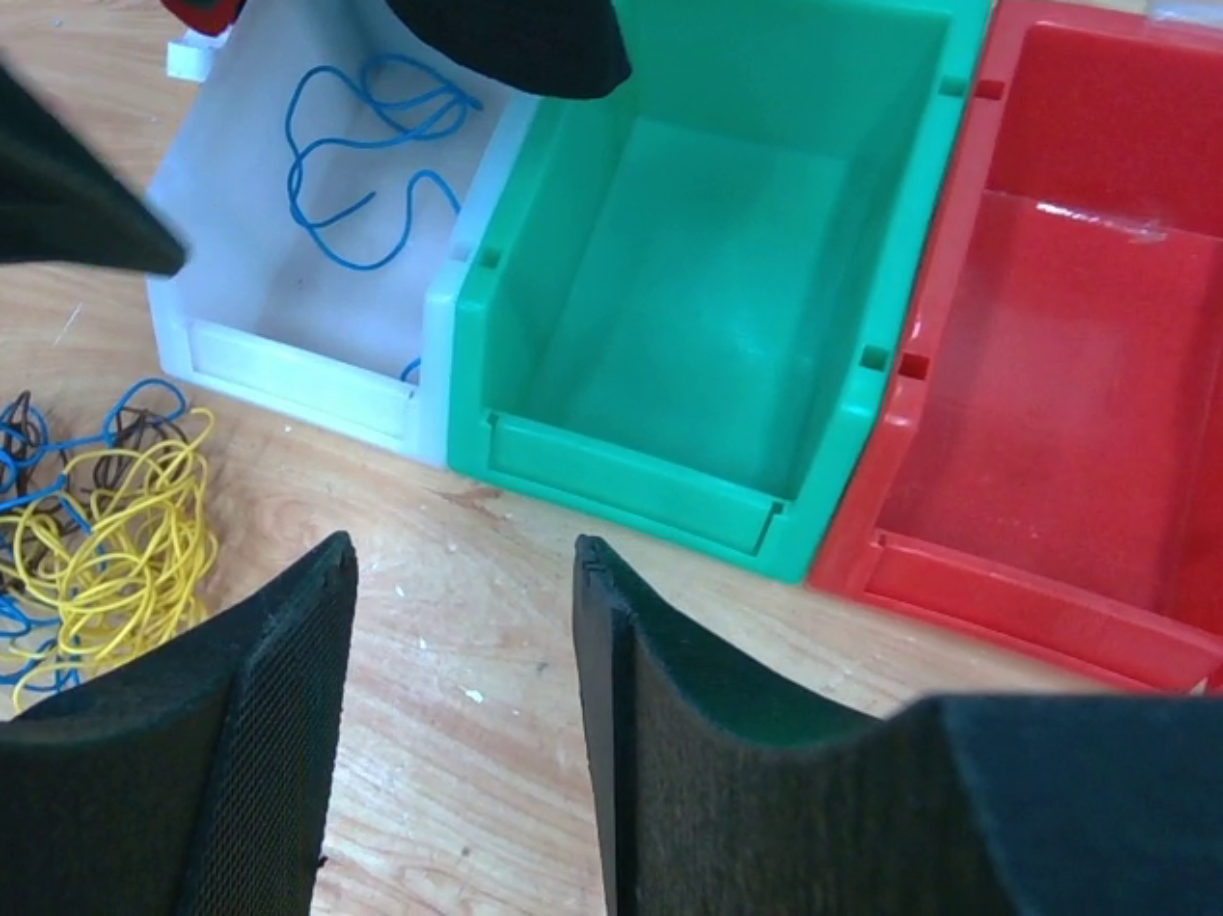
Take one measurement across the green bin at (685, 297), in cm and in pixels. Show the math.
Physical size ≈ 11.9 cm
Opposite edges: (511, 176), (910, 296)
Apparent size = sqrt((910 - 511)^2 + (296 - 176)^2) = 417 px
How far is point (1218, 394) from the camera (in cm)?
26.7
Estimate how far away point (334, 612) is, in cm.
13.0
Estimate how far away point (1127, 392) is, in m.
0.276
